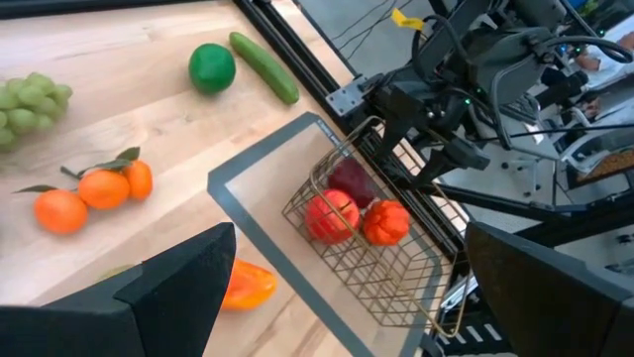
[request] The orange fruit seen at (60,209) and the dark red apple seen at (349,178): which one is closer to the gripper's fingertips? Format: JSON
[reply] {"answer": "orange fruit"}
[request] Left or right: which lateral move takes the gripper toward the lime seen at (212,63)? Format: JSON
[reply] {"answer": "left"}
[request] Does the lime have to move farther from or closer to the camera to get to the orange fruit seen at (60,209)? Format: JSON
[reply] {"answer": "closer"}
[request] To be placed on the dark red apple, does the lime have to go down or up in the frame? Format: JSON
[reply] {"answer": "down"}
